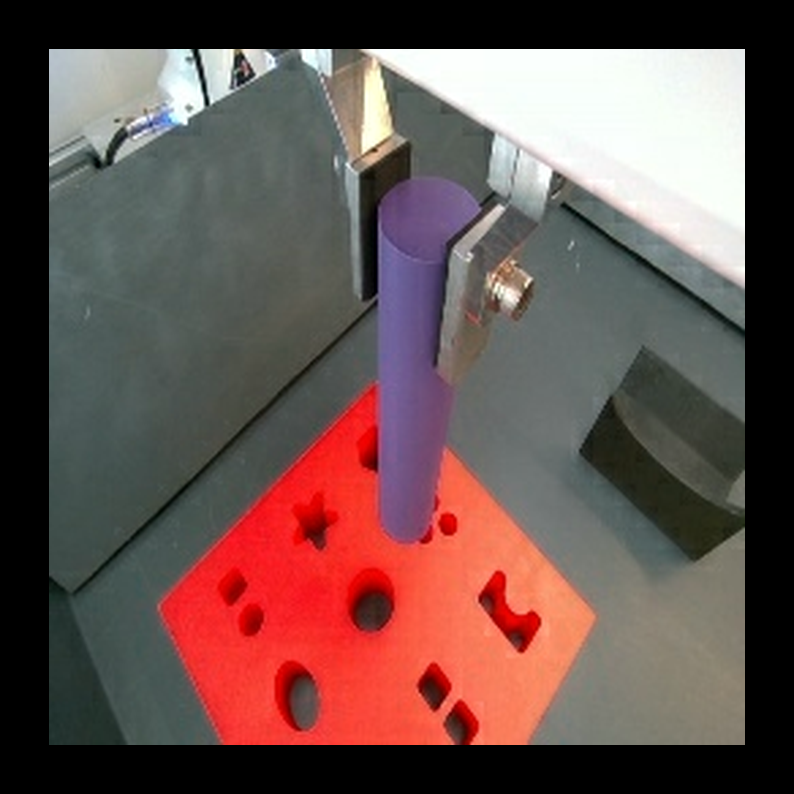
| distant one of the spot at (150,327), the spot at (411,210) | the spot at (150,327) |
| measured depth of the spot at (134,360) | 36.7 cm |
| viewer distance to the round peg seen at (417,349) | 14.8 cm |
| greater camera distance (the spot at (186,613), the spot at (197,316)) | the spot at (197,316) |
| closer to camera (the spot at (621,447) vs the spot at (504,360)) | the spot at (621,447) |
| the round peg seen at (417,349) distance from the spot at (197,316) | 31.0 cm |
